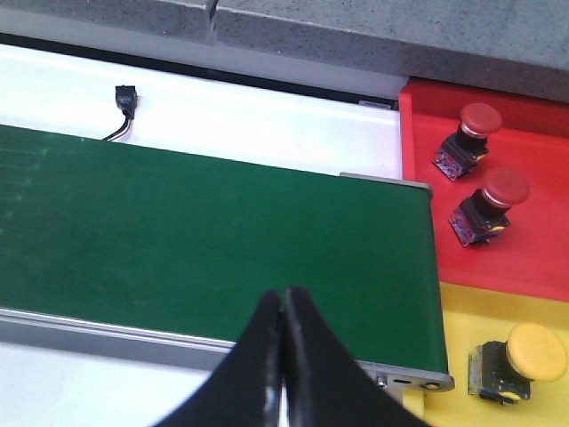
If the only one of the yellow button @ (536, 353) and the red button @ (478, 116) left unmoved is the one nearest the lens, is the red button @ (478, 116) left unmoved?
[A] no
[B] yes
A
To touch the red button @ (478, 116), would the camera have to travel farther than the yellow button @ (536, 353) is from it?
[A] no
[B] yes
B
